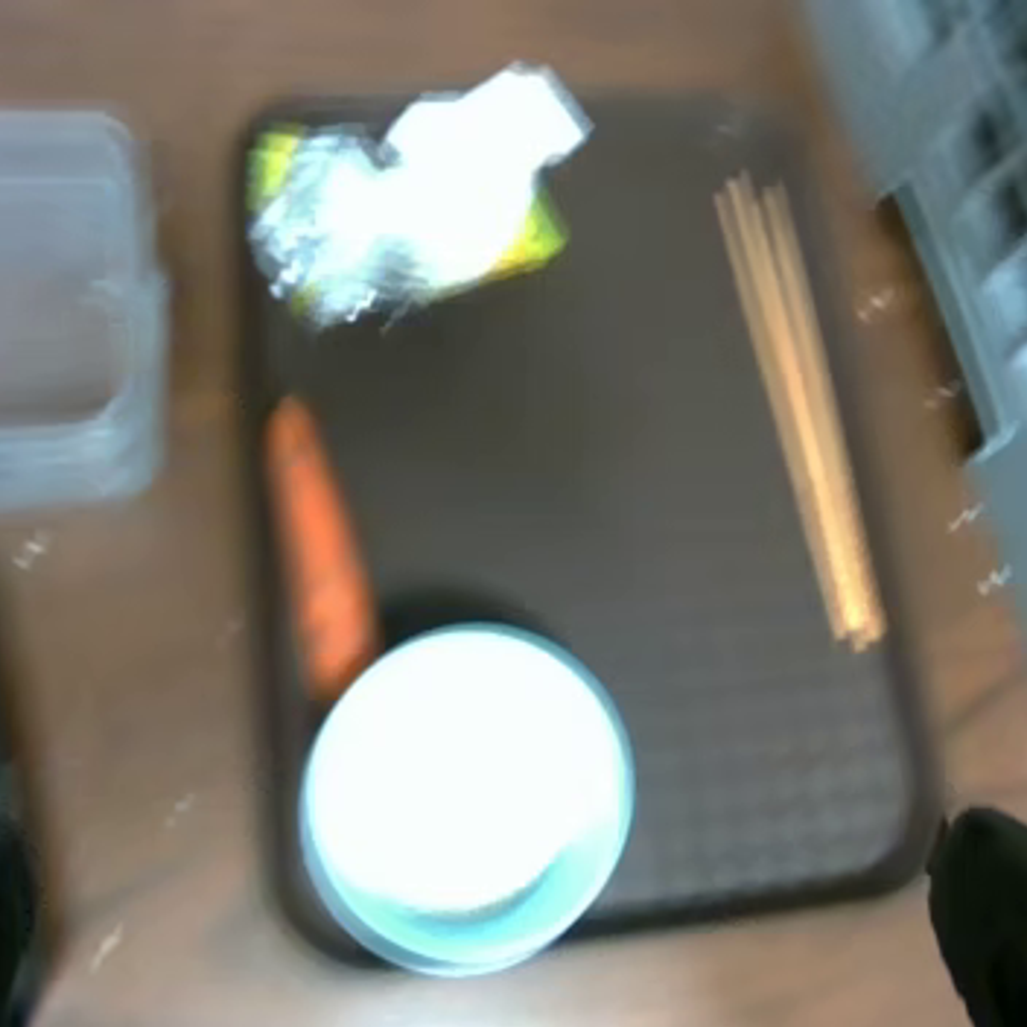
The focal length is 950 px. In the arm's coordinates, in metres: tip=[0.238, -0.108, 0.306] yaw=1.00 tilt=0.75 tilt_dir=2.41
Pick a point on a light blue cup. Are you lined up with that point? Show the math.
Light blue cup: pixel (468, 774)
Going straight down, the gripper lands at: (369, 813)
Gap right in the picture ≈ 0.040 m
Gap up in the picture ≈ 0.016 m
Picture right, in the arm's axes = (cos(yaw), sin(yaw)) = (cos(1.00), sin(1.00)) = (0.540, 0.841)
Picture up, in the arm's axes = (-sin(yaw), cos(yaw)) = (-0.841, 0.540)
Move = gap right * picture right + gap up * picture up = 0.040 * (0.540, 0.841) + 0.016 * (-0.841, 0.540) = (0.008, 0.042) m
Target = tip + move = (0.238, -0.108) + (0.008, 0.042) = (0.246, -0.066) m
Distance to move = sqrt(0.008^2 + 0.042^2) = 0.043 m
Lined up (within 0.02 m)? 0.043 >= 0.02, so no
